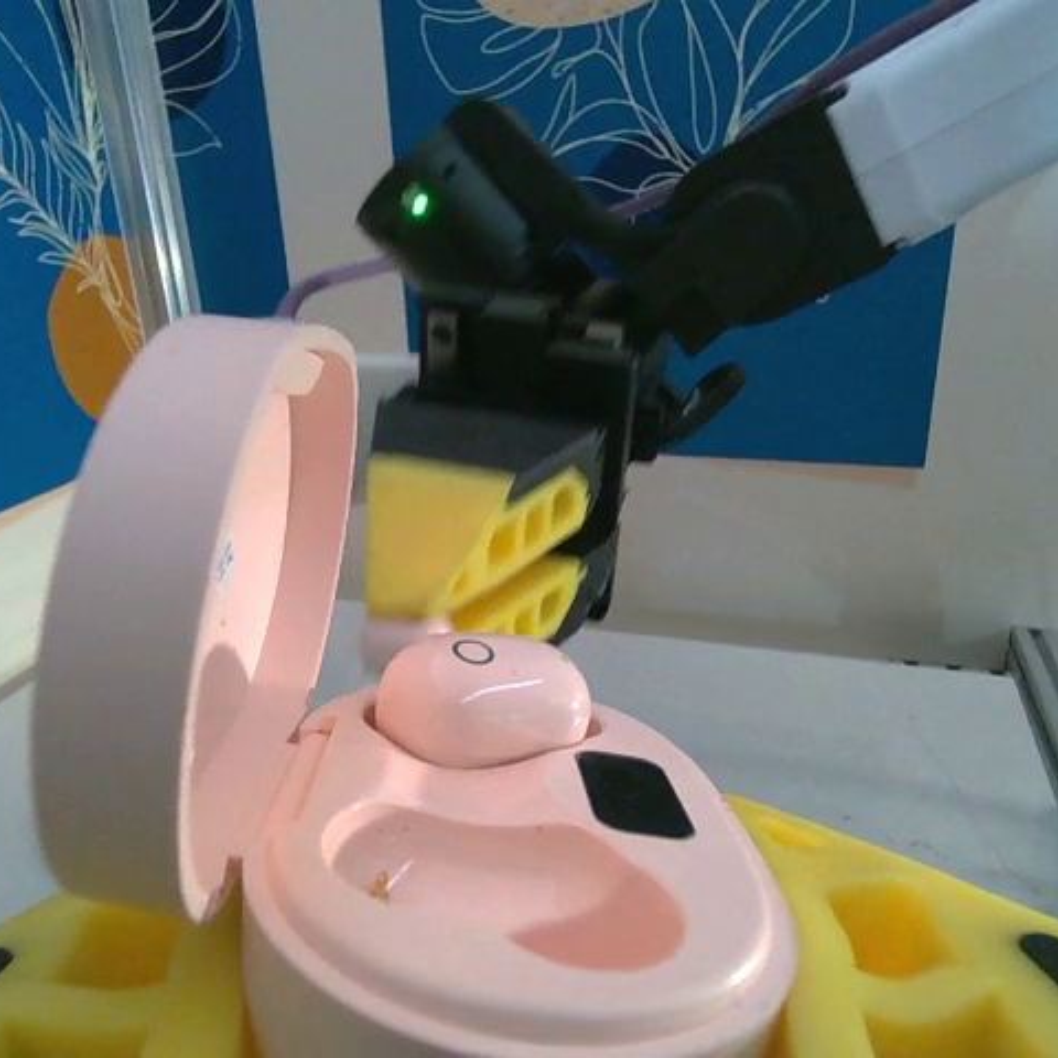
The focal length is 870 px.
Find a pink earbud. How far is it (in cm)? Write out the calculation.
Position in the image: (461, 699)
Endpoints: (378, 700), (589, 700)
Apparent size = 589 - 378 = 211 px
True size ≈ 2.2 cm
Distance = focal length × true size / apparent size = 870 × 2.2 / 211 = 9.1 cm
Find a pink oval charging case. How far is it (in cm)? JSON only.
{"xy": [565, 902], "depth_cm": 6.5}
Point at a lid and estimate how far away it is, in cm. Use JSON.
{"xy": [192, 594], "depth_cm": 5.0}
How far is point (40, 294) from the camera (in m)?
0.683
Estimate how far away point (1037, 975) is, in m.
0.061
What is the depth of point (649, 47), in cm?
60.9
